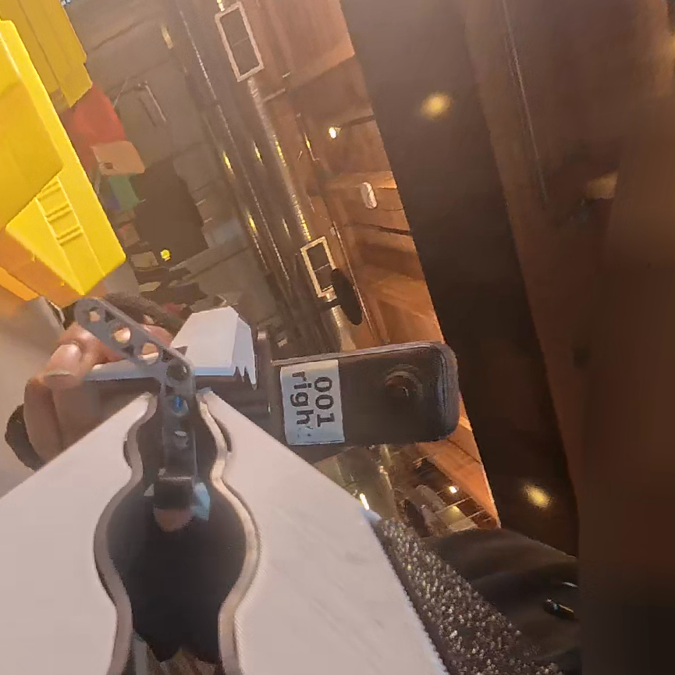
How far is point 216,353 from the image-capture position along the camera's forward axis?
0.585 ft

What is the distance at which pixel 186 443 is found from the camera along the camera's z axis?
5.23 inches

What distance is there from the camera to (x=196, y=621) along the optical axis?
380 millimetres

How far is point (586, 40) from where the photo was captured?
3.825 m

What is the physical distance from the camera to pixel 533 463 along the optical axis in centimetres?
487.4

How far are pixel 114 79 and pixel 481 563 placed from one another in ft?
17.765

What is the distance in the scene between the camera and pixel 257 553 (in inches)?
3.43

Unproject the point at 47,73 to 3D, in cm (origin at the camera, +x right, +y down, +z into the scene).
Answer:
(-41.2, -36.2, 90.8)

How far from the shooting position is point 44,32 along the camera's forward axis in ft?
2.961

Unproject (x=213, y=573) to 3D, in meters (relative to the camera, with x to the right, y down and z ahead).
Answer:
(-0.077, 0.152, 0.375)

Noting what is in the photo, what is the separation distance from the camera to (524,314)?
4.418 meters

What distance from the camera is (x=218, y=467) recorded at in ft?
0.363

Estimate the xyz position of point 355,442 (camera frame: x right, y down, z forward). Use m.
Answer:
(0.007, 0.053, 0.305)
